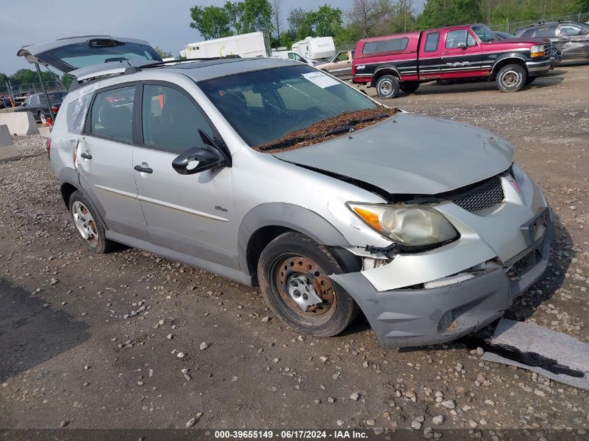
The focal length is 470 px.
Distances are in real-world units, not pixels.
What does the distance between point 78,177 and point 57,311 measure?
4.55ft

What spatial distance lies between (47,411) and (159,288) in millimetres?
1551

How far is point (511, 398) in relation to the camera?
2.56 m

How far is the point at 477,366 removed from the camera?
2830mm

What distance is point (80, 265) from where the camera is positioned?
5.08m

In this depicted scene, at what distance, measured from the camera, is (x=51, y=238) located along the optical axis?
601cm

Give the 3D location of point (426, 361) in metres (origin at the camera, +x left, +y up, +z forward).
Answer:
(-0.82, -0.88, 2.93)

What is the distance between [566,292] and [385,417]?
1836 mm

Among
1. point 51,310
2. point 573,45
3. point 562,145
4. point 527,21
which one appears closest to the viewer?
point 51,310

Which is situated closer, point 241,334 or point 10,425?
point 10,425

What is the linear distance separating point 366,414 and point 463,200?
4.49ft

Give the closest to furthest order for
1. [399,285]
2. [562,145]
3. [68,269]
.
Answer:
[399,285] < [68,269] < [562,145]

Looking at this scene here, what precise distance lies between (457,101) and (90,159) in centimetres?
1138

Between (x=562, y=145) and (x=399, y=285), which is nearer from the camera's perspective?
(x=399, y=285)

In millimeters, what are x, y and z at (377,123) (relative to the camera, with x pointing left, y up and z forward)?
(-672, 785, 3830)

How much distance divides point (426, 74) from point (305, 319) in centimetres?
1331

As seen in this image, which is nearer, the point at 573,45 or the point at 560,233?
the point at 560,233

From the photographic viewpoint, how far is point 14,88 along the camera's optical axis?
42.0m

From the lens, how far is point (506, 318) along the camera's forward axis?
10.5 feet

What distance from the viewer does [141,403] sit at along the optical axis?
288cm

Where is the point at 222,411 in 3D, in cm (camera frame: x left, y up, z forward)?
(42, -111, 273)

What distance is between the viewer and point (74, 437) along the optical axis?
8.79 feet

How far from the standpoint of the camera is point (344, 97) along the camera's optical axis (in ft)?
14.0
